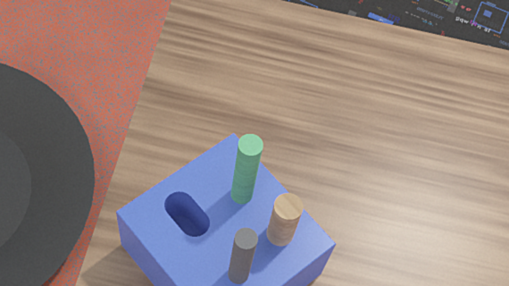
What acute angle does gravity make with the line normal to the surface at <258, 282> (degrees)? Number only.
0
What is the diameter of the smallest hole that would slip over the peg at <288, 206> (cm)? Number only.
1.6
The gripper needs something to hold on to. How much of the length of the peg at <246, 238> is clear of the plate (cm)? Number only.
5.1
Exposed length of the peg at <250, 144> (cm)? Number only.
5.7
